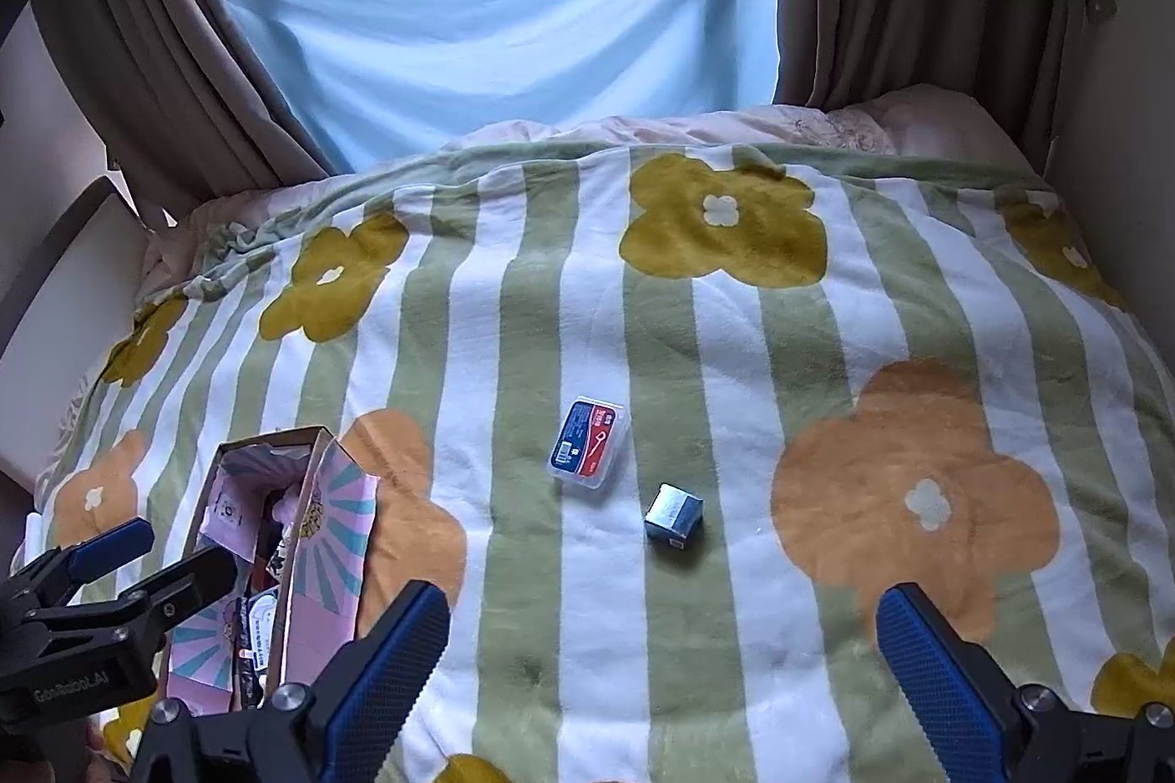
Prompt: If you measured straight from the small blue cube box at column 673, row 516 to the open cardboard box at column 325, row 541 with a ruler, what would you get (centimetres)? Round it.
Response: 31 centimetres

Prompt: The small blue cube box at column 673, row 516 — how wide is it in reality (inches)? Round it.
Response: 2 inches

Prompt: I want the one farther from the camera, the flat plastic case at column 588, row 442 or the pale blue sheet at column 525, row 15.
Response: the pale blue sheet

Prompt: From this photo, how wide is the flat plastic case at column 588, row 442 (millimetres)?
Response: 57 millimetres

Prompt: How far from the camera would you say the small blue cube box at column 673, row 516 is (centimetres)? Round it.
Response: 41 centimetres

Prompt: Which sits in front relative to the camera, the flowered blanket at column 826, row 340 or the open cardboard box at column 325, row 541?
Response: the open cardboard box

